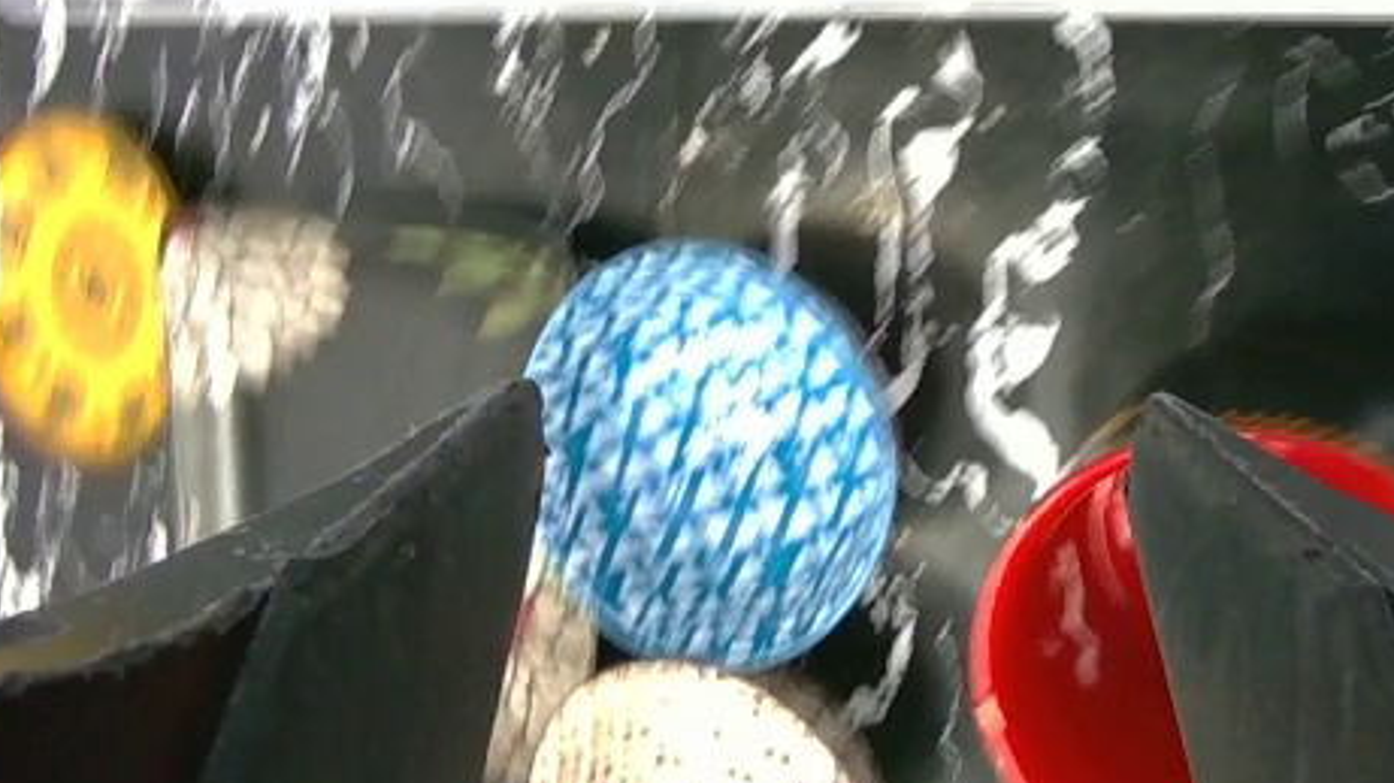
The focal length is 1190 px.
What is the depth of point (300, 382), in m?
0.454
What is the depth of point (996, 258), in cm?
34.9
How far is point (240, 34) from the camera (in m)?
0.452
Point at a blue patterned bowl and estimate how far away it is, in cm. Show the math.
Pixel: (721, 482)
Edges: (703, 243), (728, 666)
Size in pixels = √((728 − 703)² + (666 − 243)²) = 424 px
Real size ≈ 11.8 cm
Distance = focal length × real size ÷ size in pixels = 1190 × 11.8 ÷ 424 = 33.1 cm
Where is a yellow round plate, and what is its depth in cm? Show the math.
Pixel: (71, 210)
Edges: (58, 453), (73, 112)
Size in pixels = √((73 − 58)² + (453 − 112)²) = 341 px
Real size ≈ 14.6 cm
Distance = focal length × real size ÷ size in pixels = 1190 × 14.6 ÷ 341 = 51.0 cm
